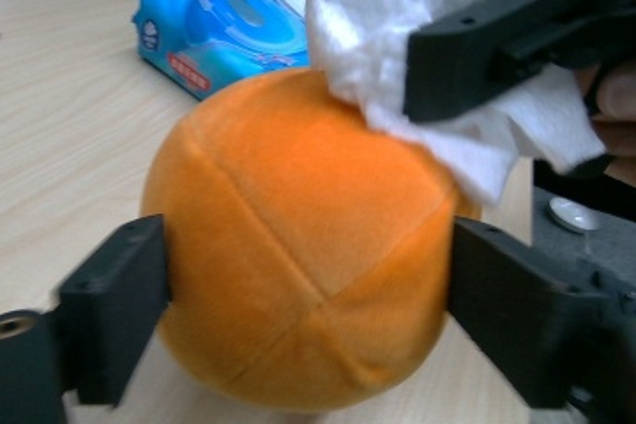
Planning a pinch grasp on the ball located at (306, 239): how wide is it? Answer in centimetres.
Approximately 8.0 centimetres.
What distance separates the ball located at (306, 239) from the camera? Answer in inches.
Approximately 3.0 inches.
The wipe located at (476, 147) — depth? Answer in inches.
Approximately 3.8 inches.
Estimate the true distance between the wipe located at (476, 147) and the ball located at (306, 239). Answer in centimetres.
Approximately 5.4 centimetres.
